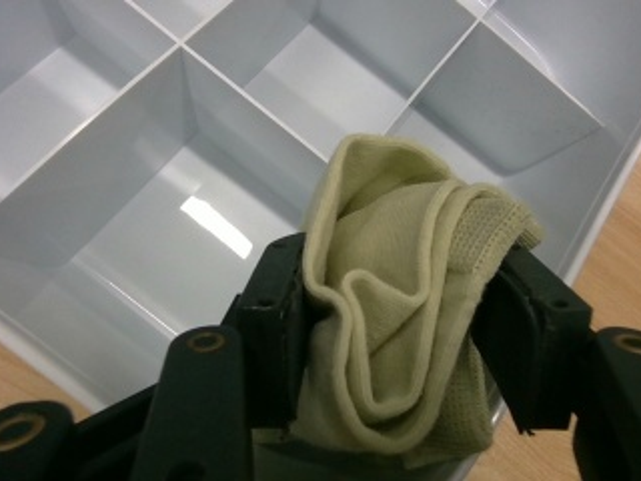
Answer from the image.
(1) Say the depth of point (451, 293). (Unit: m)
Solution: 0.077
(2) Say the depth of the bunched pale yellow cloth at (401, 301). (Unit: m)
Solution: 0.076
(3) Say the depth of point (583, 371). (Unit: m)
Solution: 0.063
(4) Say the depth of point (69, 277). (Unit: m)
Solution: 0.159
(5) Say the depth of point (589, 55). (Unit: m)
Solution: 0.193
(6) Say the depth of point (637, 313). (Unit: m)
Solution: 0.197
